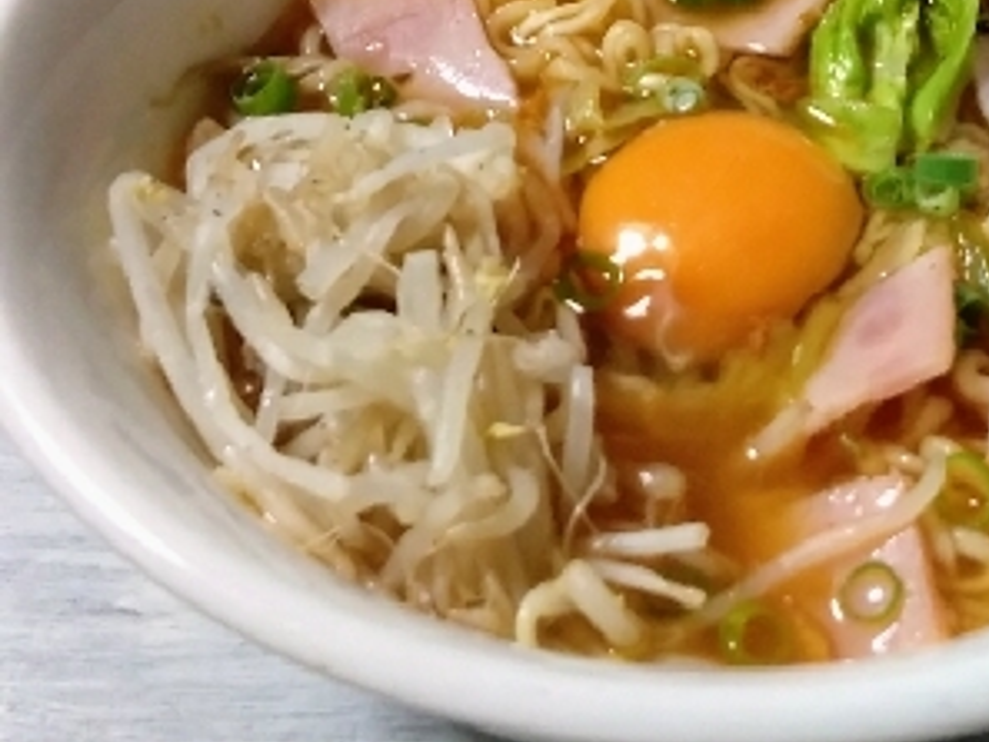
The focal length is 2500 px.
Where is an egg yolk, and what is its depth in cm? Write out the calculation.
Position in the image: (717, 231)
Edges: (617, 267), (850, 181)
Size in the image = sqrt((850 - 617)**2 + (267 - 181)**2) = 248 px
Physical size ~ 3.5 cm
Depth = focal length * physical size / size in the image = 2500 * 3.5 / 248 = 35.3 cm
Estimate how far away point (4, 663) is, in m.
0.344
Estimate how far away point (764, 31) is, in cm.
38.4
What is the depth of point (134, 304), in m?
0.318
